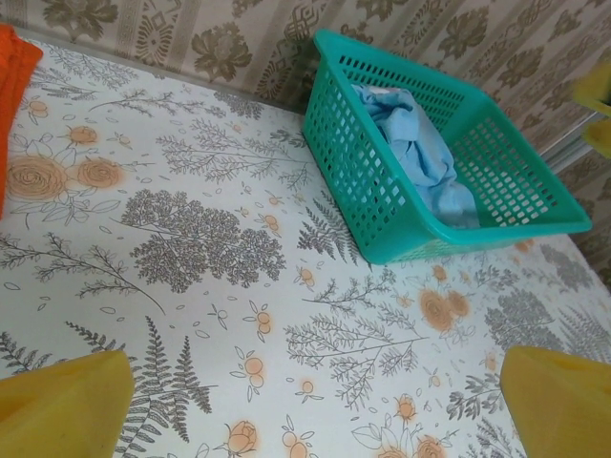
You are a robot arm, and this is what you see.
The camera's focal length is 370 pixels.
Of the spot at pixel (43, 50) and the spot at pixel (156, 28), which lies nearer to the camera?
The spot at pixel (43, 50).
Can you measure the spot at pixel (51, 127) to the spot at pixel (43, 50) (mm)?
95 millimetres.
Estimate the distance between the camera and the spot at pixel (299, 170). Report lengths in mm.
403 millimetres.
